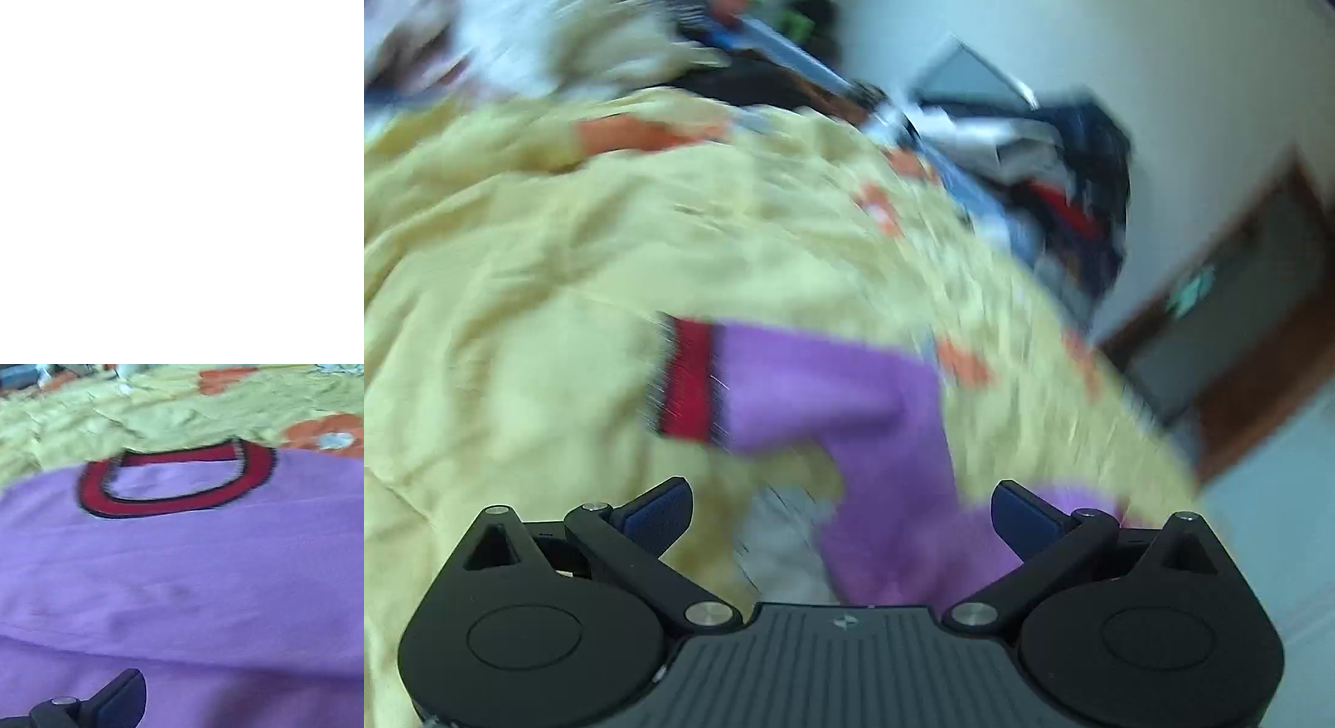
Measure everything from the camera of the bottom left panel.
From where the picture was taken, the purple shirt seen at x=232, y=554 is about 0.257 metres away.
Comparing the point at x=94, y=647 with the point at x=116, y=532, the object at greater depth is the point at x=116, y=532.
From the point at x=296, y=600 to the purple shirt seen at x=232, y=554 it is 0.056 metres.
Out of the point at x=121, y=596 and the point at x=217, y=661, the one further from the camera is the point at x=121, y=596.
